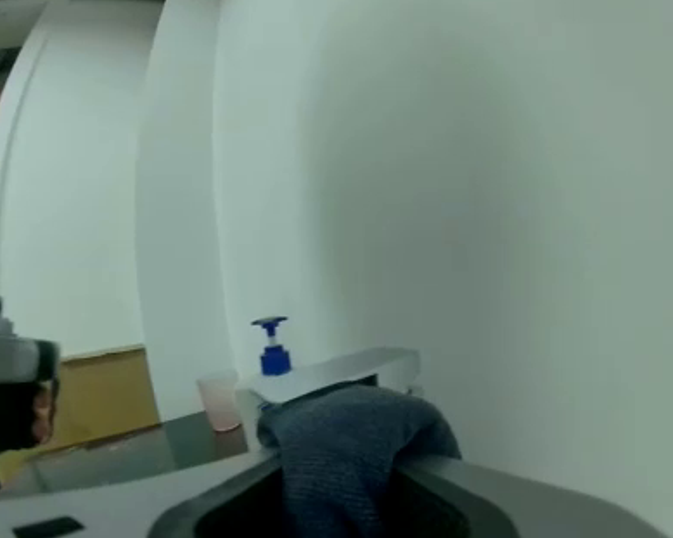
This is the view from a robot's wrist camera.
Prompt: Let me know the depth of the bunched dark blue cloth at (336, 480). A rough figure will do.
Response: Approximately 7cm

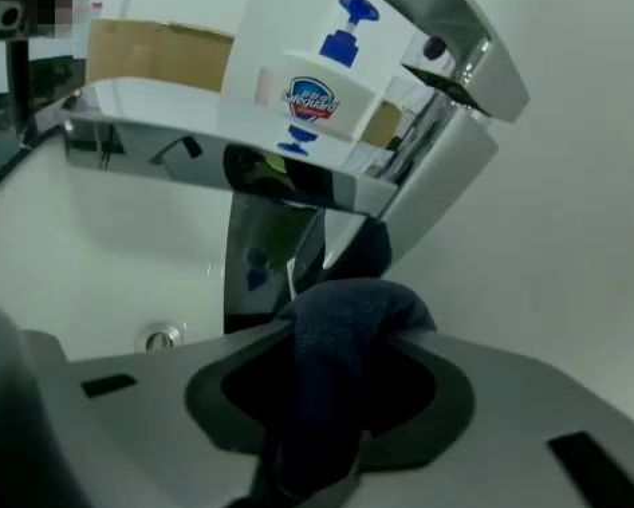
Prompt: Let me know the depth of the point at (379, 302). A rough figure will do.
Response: Approximately 9cm

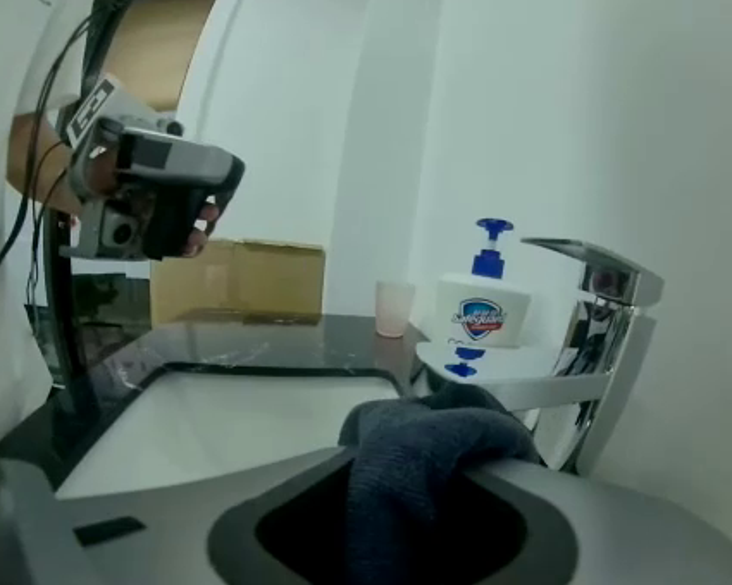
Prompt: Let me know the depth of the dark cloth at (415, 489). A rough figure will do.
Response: Approximately 7cm

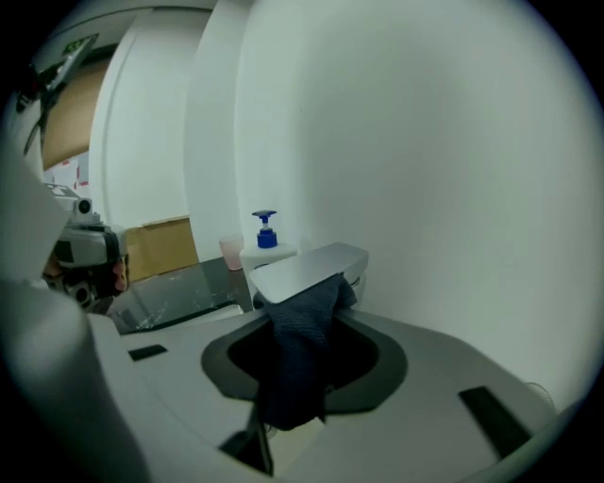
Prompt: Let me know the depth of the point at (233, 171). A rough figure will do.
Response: Approximately 52cm

